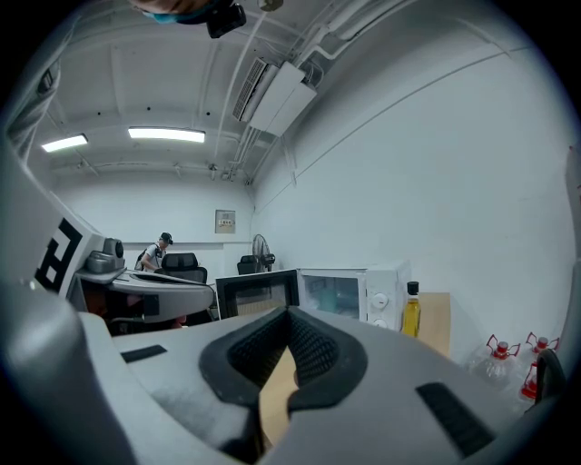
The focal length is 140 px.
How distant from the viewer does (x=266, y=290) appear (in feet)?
1.796

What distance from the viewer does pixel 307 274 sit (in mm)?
576

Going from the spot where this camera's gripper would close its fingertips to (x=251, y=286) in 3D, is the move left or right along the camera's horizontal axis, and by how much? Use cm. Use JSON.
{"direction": "left", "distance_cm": 14.6}

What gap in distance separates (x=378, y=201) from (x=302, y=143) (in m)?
1.315

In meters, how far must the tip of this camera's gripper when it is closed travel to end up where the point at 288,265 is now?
1.815

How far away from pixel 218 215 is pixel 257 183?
111.5cm

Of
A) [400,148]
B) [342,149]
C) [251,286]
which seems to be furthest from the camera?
[342,149]

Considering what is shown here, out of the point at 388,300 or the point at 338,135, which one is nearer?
the point at 388,300

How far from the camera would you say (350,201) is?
1116mm

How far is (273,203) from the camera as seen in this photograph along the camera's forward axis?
2.254 metres

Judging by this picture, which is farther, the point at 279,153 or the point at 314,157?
the point at 279,153

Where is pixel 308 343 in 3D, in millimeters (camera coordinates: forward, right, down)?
(71, 11, 66)

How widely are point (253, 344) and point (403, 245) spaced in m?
1.050

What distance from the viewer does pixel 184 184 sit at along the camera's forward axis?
2424 millimetres

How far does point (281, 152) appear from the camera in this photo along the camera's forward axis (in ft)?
6.814

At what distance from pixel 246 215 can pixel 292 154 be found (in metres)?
1.704

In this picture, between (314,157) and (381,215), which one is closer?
(381,215)

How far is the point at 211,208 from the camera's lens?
2654mm

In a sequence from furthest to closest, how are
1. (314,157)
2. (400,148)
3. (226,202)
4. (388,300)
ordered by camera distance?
(226,202) → (314,157) → (400,148) → (388,300)

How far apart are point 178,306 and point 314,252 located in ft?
4.722

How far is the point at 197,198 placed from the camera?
8.327 ft

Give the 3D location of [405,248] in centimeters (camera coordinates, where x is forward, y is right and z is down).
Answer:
(75.8, 76.2, 8.3)

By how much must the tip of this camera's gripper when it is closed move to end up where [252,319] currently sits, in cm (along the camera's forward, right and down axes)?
(-2.6, -1.8, 0.2)

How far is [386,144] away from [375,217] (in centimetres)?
58.4

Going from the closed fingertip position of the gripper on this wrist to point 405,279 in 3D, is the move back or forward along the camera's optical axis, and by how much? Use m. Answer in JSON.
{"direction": "forward", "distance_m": 0.237}

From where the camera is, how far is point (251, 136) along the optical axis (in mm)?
1922

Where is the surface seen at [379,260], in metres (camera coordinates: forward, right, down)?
(0.911, 0.655, 0.181)
